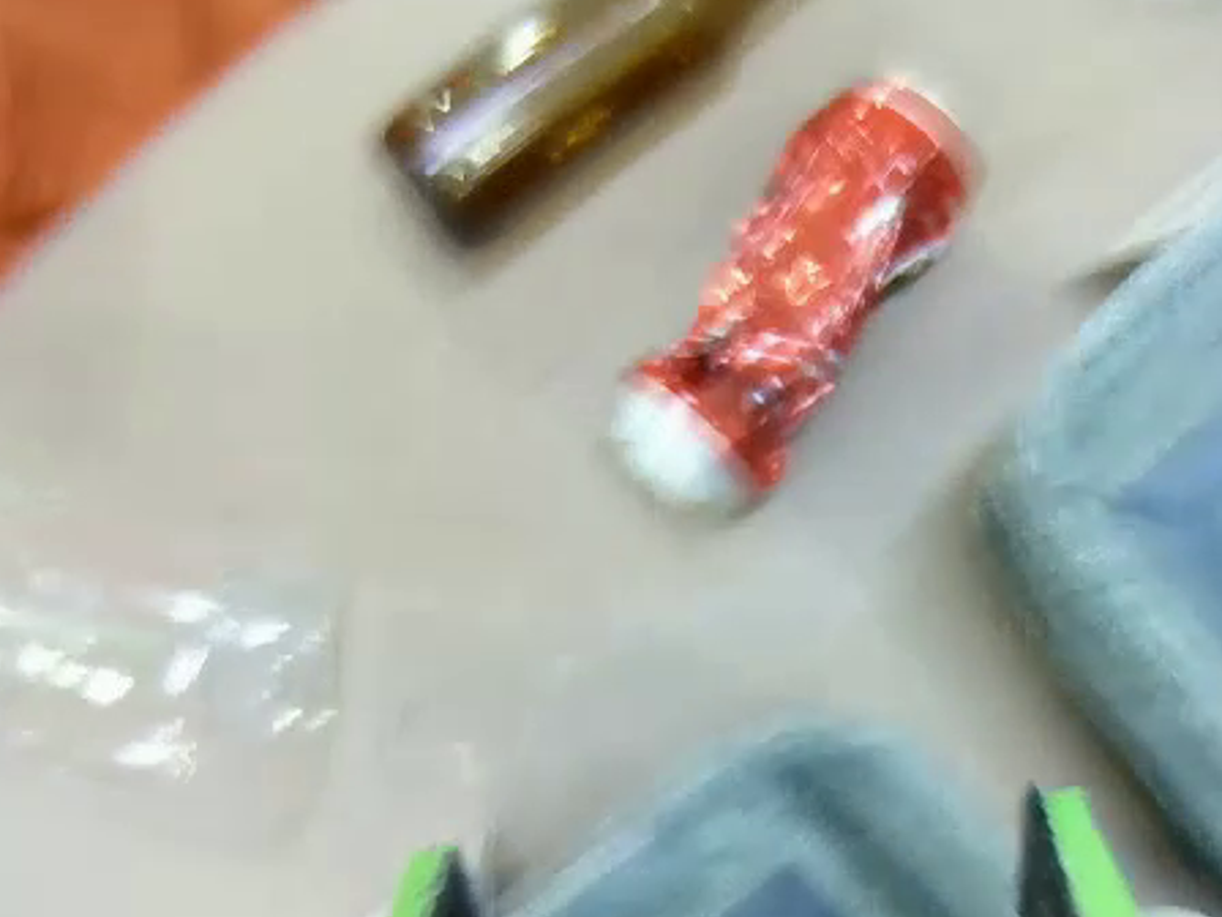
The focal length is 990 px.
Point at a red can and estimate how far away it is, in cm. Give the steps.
Location: (795, 285)
Edge pixels: (728, 252), (853, 340)
Size in pixels = sqrt((853 - 728)^2 + (340 - 252)^2) = 153 px
Real size: about 4.4 cm
Distance = focal length * real size / size in pixels = 990 * 4.4 / 153 = 28.5 cm
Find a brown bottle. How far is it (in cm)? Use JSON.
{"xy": [606, 36], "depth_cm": 28.5}
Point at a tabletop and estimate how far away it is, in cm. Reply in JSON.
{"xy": [317, 457], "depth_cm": 30.6}
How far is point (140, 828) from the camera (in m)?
0.287
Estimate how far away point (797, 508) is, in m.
0.293
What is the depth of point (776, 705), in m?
0.283
